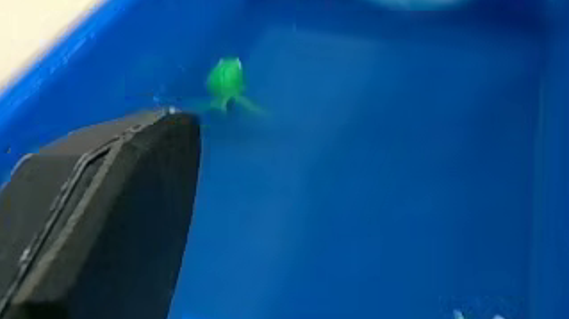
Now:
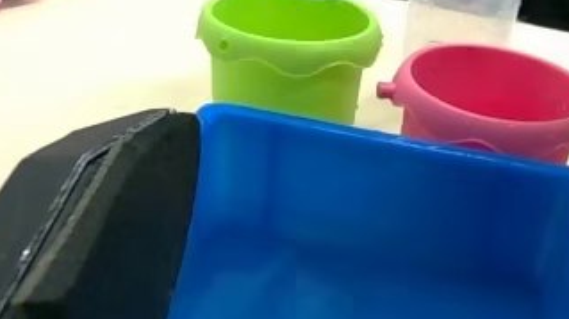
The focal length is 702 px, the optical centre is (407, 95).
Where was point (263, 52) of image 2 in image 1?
out of view
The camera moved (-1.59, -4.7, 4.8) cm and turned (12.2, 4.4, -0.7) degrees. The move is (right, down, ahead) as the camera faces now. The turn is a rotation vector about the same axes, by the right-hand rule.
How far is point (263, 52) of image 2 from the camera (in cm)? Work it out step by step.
Same point in image 1: out of view, so can't triangulate
Estimated depth ≈ 38.9 cm
